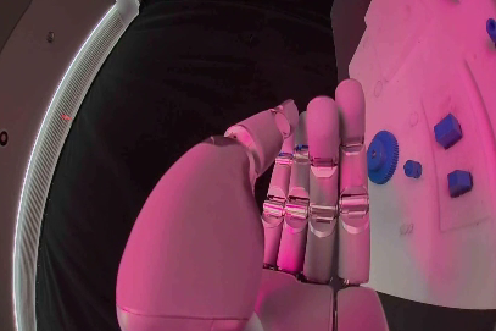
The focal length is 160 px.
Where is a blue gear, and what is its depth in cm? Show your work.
Position in the image: (382, 158)
Edges: (382, 131), (382, 183)
Apparent span = 183 - 131 = 52 px
Actual span ≈ 5.8 cm
Distance from the camera = focal length · actual span / apparent span = 160 · 5.8 / 52 = 17.8 cm
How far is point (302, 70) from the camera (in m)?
0.764
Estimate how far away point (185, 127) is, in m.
0.694
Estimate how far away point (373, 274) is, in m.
0.159
